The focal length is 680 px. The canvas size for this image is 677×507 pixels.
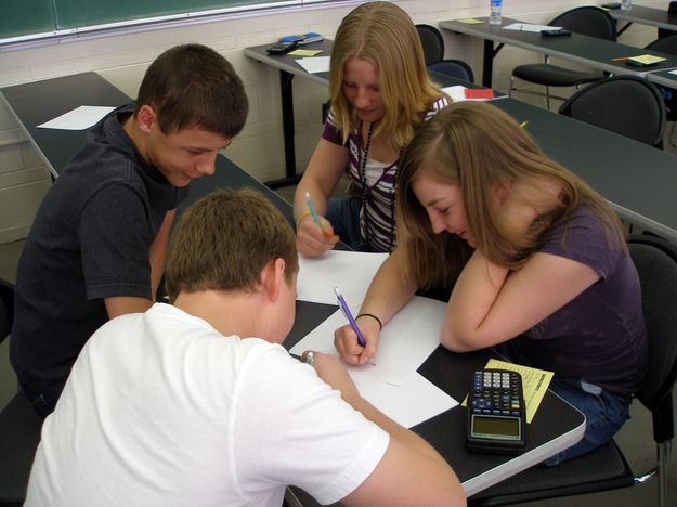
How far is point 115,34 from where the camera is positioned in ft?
11.9

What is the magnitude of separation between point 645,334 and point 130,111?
1.25m

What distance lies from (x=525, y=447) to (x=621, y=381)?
0.48 m

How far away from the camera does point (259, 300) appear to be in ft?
3.38

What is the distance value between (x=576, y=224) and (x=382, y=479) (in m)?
0.73

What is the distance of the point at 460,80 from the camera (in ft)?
11.7

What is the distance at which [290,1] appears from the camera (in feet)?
13.4

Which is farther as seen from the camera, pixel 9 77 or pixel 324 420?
pixel 9 77

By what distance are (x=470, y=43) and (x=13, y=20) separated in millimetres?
3015

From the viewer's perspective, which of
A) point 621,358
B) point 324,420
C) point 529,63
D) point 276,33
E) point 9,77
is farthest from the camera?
point 529,63

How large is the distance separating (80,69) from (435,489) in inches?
131

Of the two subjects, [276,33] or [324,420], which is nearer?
[324,420]

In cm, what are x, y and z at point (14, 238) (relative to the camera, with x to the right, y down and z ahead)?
(-179, -8, 377)

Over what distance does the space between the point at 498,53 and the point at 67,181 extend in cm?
433

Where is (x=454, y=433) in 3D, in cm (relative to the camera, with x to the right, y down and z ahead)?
(20, 31, 117)

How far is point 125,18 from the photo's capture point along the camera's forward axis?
3646 millimetres

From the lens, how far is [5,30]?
11.0 ft

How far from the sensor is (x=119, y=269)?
130 centimetres

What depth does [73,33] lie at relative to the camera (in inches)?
139

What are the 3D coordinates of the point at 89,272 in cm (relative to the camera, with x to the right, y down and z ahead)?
(-47, 4, 129)

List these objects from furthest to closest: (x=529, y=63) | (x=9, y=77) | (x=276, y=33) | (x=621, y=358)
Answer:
(x=529, y=63) → (x=276, y=33) → (x=9, y=77) → (x=621, y=358)

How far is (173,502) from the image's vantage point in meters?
0.82

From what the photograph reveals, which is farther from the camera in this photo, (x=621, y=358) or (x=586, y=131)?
(x=586, y=131)
